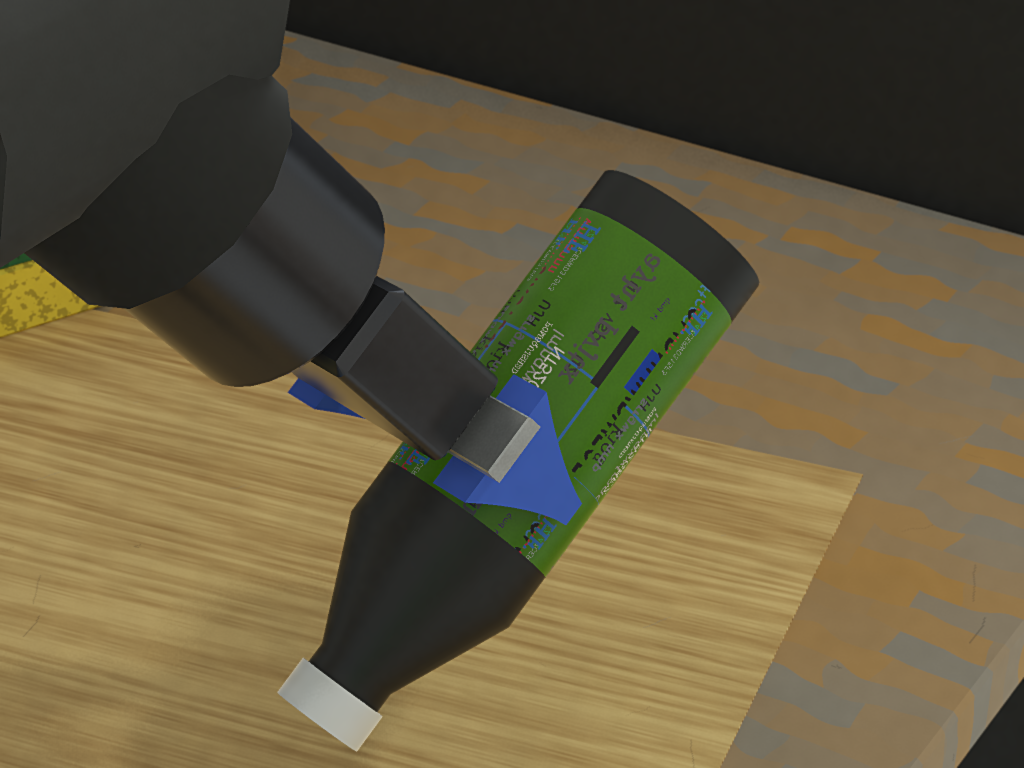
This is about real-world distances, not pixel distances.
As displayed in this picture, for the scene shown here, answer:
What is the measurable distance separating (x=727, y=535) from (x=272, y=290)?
0.319 m

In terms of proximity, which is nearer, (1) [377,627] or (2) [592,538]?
(1) [377,627]

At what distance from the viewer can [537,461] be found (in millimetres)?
706

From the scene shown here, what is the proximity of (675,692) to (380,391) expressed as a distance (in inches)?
8.62

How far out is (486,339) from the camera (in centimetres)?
75.3

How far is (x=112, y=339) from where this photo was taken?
1.039m

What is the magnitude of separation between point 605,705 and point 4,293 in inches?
13.45

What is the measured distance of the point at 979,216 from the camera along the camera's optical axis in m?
1.144

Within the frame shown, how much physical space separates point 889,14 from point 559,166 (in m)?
0.171

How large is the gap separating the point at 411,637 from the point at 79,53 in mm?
235

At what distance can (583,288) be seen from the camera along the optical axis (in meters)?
0.741

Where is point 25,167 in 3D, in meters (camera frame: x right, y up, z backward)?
(-0.110, 0.049, -0.559)

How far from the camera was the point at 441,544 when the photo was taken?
72.7 centimetres

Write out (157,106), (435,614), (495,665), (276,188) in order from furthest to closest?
(495,665)
(435,614)
(276,188)
(157,106)

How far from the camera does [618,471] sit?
753mm

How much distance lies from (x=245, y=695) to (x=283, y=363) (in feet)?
0.687

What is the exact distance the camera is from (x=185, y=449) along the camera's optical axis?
38.11 inches

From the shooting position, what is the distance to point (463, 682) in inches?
33.31

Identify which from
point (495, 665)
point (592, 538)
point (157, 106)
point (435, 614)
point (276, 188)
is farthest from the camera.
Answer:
point (592, 538)

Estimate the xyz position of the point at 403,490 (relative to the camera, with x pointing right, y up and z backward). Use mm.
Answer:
(-32, -32, -736)

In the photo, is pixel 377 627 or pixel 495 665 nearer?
pixel 377 627

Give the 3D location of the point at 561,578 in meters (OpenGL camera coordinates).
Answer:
(0.018, -0.070, -0.897)

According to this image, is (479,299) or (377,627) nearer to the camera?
(377,627)
